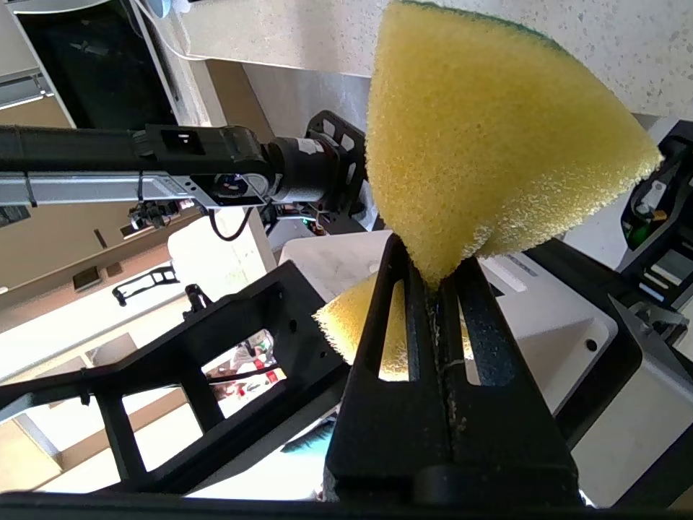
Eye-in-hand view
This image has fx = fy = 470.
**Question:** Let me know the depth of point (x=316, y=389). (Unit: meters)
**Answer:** Approximately 0.27 meters

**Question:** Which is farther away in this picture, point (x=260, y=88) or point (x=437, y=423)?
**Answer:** Point (x=260, y=88)

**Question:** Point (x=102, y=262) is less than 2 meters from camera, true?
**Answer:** No

